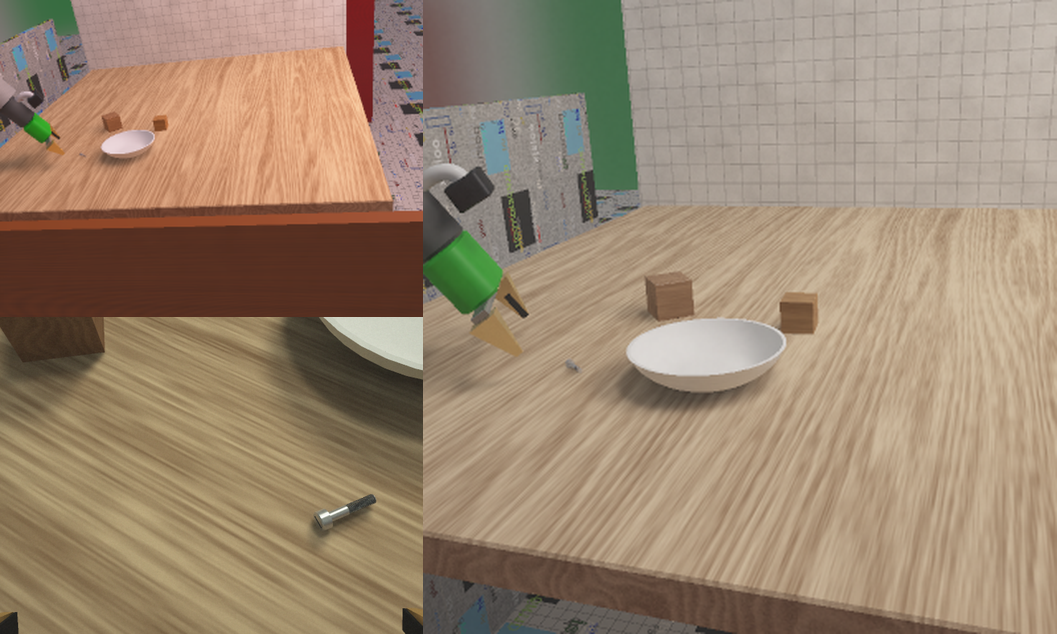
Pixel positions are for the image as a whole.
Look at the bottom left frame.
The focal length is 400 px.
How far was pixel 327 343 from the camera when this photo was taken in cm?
19.3

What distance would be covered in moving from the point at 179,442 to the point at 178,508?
30 millimetres

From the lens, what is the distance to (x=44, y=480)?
16.4cm

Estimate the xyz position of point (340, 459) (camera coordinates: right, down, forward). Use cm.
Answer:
(5.3, -0.7, 16.2)

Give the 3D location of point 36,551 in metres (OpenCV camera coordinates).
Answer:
(-0.064, 0.028, 0.149)

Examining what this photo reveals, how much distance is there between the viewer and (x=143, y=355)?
0.194 meters

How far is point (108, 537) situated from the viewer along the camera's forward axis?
0.151m

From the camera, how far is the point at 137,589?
14.1 centimetres

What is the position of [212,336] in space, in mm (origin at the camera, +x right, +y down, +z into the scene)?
(1, -69, 198)

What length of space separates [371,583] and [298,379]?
0.096 meters

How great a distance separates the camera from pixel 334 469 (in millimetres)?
160

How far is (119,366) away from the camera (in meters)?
0.191

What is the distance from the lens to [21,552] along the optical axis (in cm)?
15.0

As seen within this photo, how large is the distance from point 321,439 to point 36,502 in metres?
0.118

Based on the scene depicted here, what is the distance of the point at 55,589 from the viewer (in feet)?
0.468
